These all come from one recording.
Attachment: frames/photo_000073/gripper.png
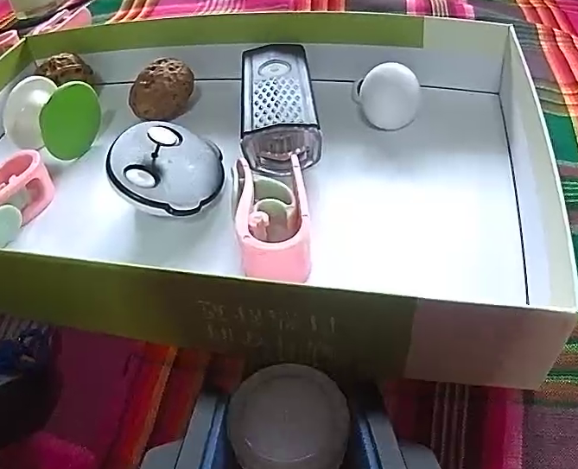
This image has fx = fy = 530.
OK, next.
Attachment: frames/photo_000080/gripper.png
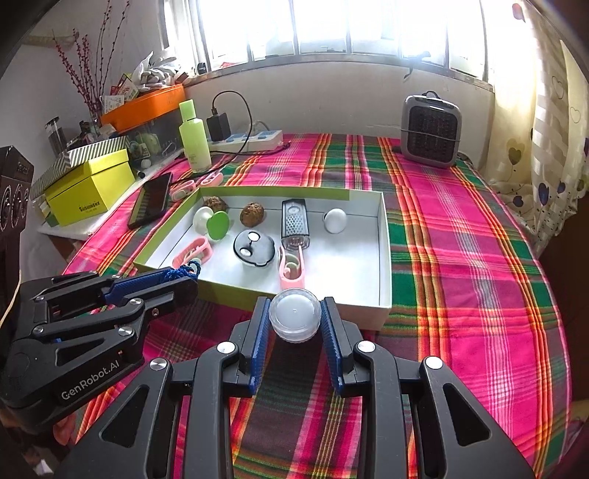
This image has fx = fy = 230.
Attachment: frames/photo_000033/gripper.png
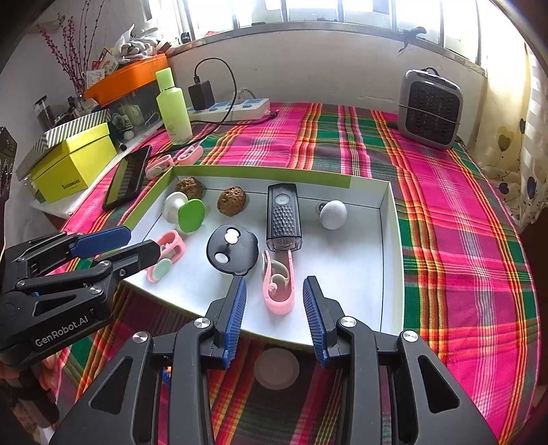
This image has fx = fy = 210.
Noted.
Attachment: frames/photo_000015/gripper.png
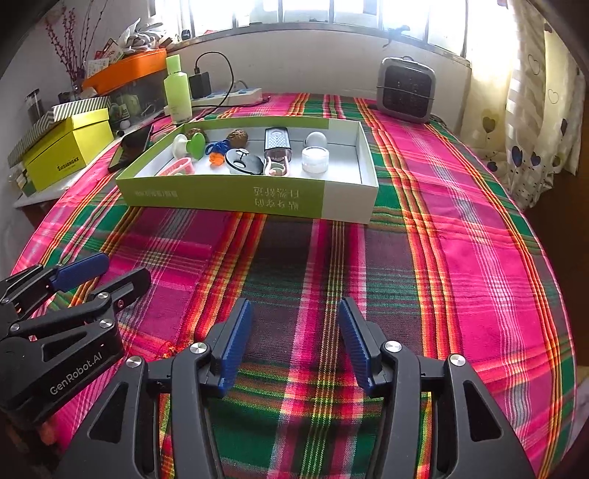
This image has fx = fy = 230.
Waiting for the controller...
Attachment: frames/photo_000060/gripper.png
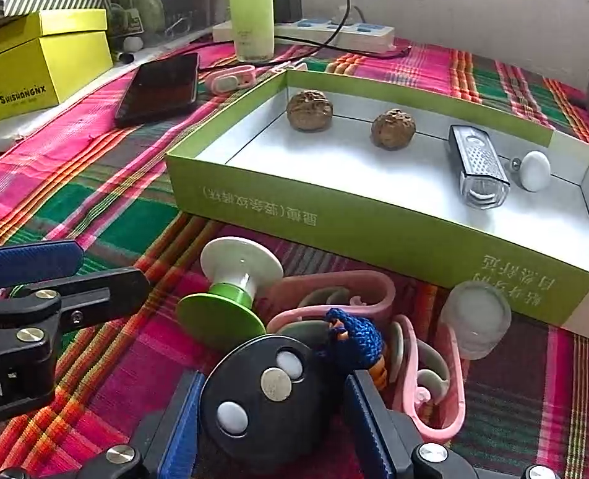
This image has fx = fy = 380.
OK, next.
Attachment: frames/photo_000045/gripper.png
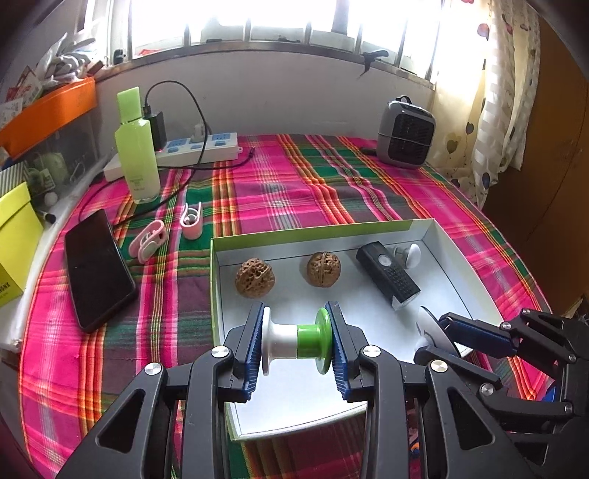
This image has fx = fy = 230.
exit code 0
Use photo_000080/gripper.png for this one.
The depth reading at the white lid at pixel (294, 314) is 0.113 metres.
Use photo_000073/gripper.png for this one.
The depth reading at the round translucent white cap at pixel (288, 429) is 0.111 metres.
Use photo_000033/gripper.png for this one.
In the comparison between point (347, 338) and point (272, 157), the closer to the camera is point (347, 338).
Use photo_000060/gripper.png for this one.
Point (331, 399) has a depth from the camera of 0.111 metres.
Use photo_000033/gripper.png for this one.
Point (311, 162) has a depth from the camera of 0.257 metres.
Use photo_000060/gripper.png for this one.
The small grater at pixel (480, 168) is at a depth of 0.188 metres.
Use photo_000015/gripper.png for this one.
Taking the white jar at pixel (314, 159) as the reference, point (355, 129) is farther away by 0.035 metres.
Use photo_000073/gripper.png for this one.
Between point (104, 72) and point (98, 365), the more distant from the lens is point (104, 72).
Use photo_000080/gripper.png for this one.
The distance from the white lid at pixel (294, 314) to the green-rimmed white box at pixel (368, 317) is 0.062 metres.
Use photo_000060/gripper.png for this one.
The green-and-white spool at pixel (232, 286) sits 0.132 metres from the camera.
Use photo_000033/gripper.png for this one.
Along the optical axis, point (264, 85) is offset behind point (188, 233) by 0.282 metres.
